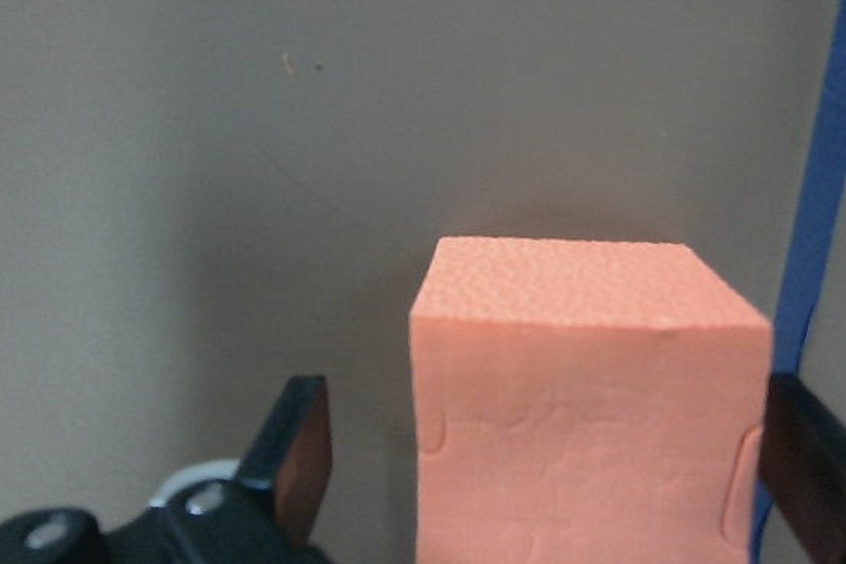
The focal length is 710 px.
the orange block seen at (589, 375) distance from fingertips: 4.5 cm
